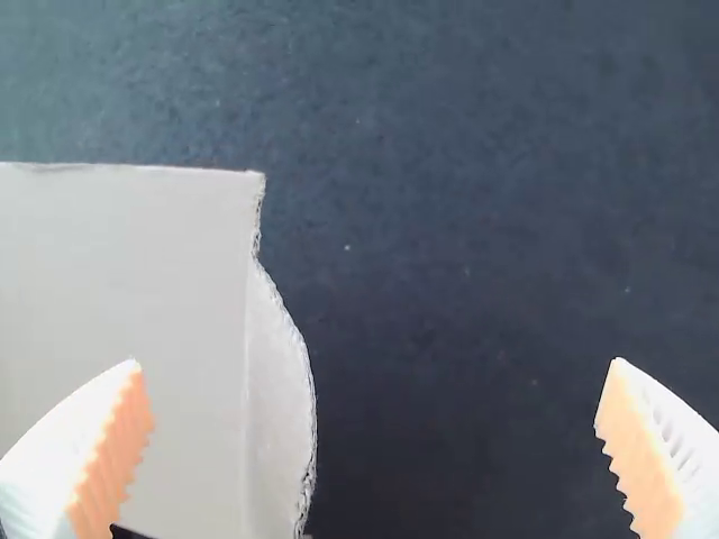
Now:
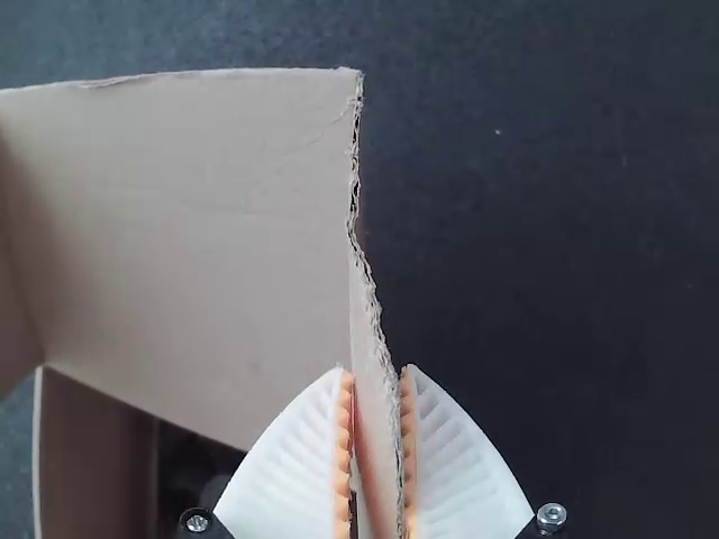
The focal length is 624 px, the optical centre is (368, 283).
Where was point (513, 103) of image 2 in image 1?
[362, 221]
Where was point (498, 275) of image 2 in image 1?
[346, 381]
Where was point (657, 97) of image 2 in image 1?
[502, 209]
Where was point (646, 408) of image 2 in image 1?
[497, 495]
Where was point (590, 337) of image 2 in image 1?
[436, 434]
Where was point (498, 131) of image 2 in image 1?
[346, 248]
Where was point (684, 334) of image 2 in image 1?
[530, 426]
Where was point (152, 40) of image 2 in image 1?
[33, 144]
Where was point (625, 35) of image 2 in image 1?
[474, 152]
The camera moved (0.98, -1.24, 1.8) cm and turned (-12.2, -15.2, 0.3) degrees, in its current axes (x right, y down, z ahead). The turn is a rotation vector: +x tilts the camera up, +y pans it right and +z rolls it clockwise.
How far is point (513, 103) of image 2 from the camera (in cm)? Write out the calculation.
In image 1: (362, 221)
Lens distortion: too large to triangulate
Depth ≈ 27.0 cm
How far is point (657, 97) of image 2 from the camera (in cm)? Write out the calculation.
In image 1: (502, 209)
Lens distortion: too large to triangulate
Depth ≈ 24.6 cm
